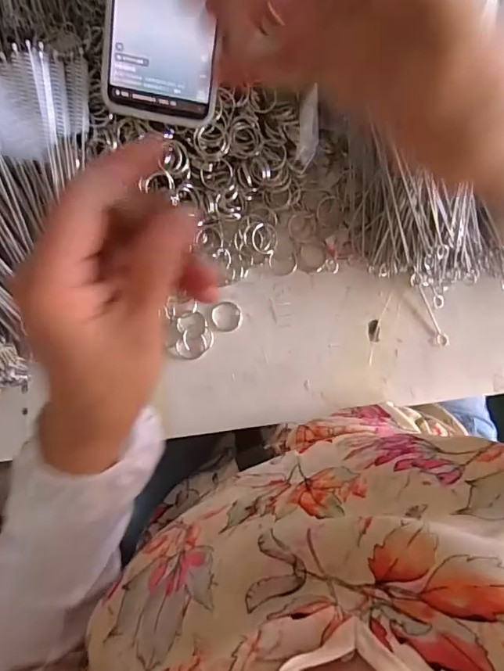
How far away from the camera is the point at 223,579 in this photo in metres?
0.217

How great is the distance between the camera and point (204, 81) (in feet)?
1.114

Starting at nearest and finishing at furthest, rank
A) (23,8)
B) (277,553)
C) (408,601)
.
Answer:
(408,601) → (277,553) → (23,8)

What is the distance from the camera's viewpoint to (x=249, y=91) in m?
0.364

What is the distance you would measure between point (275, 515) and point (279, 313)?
190mm

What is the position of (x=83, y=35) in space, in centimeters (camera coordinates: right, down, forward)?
(-12.2, -21.7, 34.0)

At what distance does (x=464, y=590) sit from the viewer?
0.554ft

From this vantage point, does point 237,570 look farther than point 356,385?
No

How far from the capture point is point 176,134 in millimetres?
357

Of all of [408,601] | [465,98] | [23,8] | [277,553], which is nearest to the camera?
[465,98]

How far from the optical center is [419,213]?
14.13 inches

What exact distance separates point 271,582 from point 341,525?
41 millimetres

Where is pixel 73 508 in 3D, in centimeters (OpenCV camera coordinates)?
(-8.6, 8.3, 22.6)

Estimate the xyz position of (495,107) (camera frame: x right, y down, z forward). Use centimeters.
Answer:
(7.2, -6.8, 14.0)

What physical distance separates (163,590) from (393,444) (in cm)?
14.2

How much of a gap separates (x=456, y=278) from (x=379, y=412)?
12.8 cm

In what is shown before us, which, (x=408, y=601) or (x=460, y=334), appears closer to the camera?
(x=408, y=601)

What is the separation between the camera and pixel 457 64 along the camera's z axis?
13.6cm

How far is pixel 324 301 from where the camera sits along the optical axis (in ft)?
1.300

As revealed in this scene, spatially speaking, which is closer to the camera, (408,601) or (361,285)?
(408,601)

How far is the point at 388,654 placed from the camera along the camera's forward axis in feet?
0.547

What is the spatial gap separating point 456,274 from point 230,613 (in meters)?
0.302

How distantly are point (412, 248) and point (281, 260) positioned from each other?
0.105m
